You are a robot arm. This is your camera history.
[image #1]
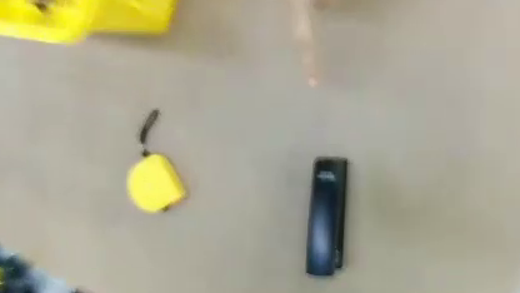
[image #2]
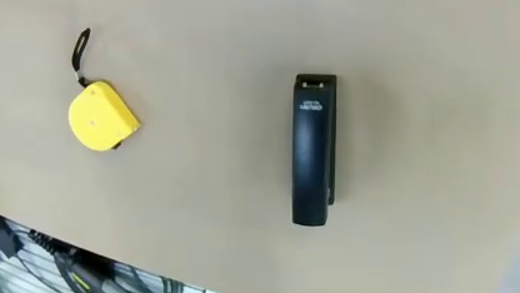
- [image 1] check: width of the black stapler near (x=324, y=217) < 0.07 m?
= Yes.
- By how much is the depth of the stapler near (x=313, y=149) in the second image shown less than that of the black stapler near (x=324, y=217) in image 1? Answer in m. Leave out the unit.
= 0.086
